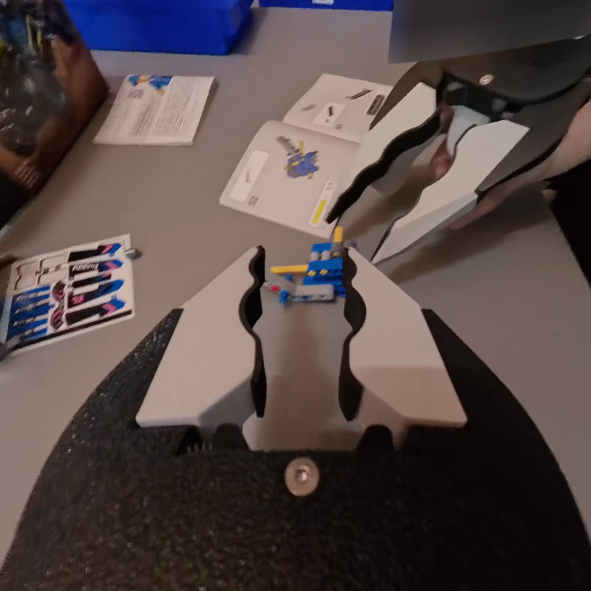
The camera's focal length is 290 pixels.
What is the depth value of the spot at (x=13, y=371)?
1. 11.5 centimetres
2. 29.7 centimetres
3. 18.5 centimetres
3
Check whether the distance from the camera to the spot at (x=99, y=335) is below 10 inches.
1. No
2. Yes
2
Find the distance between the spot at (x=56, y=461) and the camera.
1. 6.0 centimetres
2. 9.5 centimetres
1
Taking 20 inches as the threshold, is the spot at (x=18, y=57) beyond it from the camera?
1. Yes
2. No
2
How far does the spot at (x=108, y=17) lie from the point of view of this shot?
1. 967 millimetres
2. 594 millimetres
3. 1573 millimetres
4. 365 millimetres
4
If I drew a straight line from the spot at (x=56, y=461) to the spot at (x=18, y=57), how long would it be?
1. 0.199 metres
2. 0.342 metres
2
